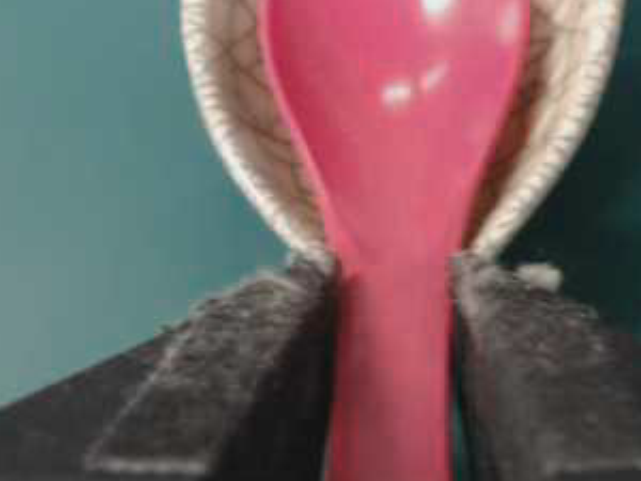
Q: Distance of the spoon at x=394, y=80 from the lens? Measure in cm.
A: 19.1
Q: how much farther is point x=73, y=193 compared to point x=432, y=422
Measure in cm.
A: 7.3
Q: Verify: point x=479, y=131 has smaller depth from the camera than point x=522, y=383.
A: no
Q: Where along the depth axis is point x=257, y=317, counting from the camera? Measure in cm.
A: 13.1
Q: Give the depth of point x=468, y=45 relative to the camera. Measure in cm.
A: 19.1
Q: Can you tell how far point x=533, y=101 is from the camera? Measure in cm.
A: 19.7
Q: From point x=522, y=383, how far is the spoon at x=394, y=80? Measure in cm.
A: 8.7
